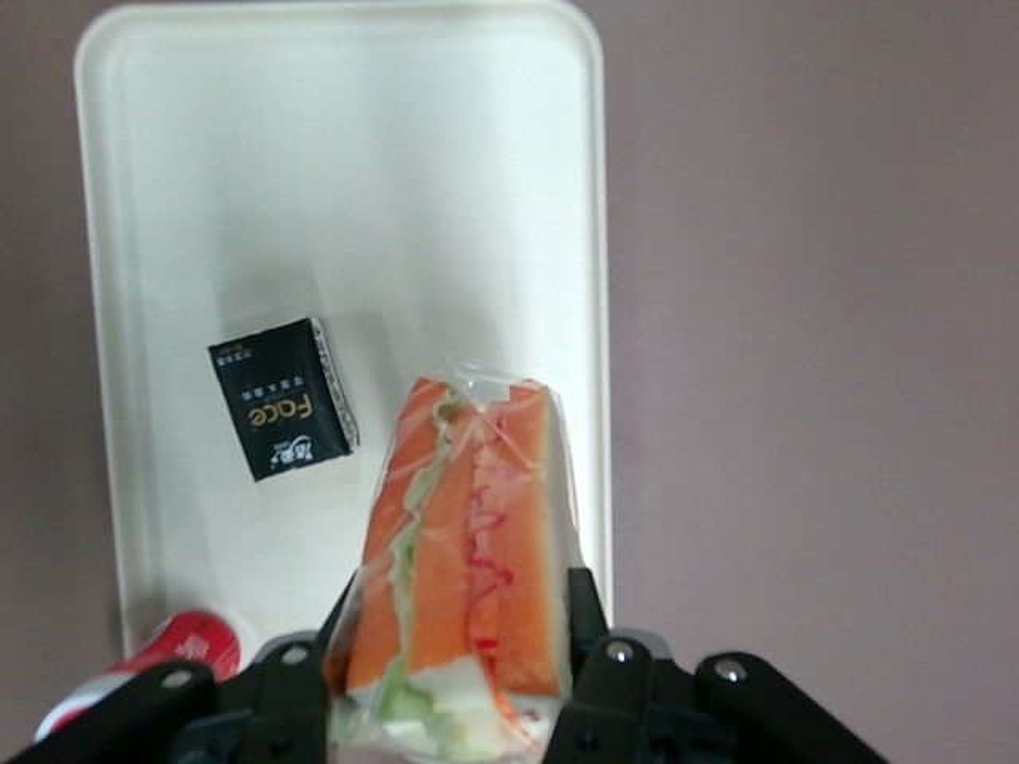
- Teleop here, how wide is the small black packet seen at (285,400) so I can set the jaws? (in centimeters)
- 5.5 cm or so.
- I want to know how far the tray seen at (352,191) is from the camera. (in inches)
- Roughly 12.7 in.
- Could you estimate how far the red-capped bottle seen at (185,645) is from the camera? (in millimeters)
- Close to 314 mm.
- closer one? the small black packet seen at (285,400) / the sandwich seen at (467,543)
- The sandwich, by the look of it.
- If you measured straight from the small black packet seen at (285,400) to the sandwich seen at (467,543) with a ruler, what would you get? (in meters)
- The distance is about 0.209 m.
